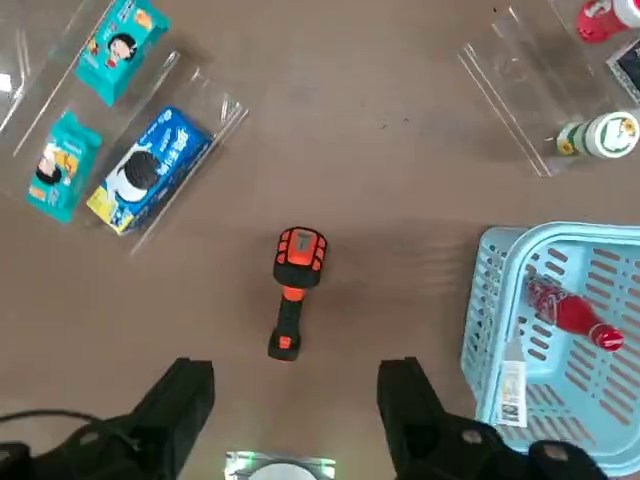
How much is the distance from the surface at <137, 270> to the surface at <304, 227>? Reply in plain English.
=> About 28.2 cm apart.
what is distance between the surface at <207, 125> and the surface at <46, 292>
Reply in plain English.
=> I get 39.2 cm.
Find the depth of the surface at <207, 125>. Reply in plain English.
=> Somewhere near 57.6 cm.
